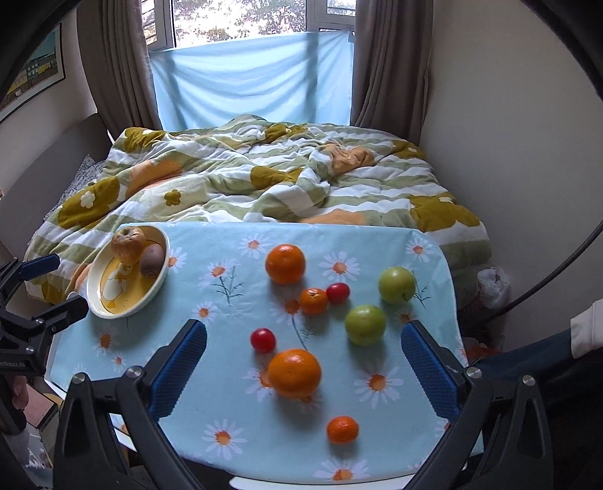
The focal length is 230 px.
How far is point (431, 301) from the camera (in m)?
0.315
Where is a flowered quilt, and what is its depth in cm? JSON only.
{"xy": [252, 169], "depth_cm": 76.5}
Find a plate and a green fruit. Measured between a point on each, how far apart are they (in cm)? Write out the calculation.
Plate: at (132, 291), depth: about 31.3 cm
Green fruit: at (365, 322), depth: about 25.4 cm
Gap in the image plane: about 36.2 cm
Depth gap = 31.3 - 25.4 = 5.9 cm
Distance = sqrt(gap in the image plane^2 + depth gap^2) = sqrt(36.2^2 + 5.9^2) = 36.7 cm
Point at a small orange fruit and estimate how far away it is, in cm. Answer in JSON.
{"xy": [294, 371], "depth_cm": 21.7}
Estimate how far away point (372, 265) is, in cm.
35.9
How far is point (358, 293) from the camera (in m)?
0.327
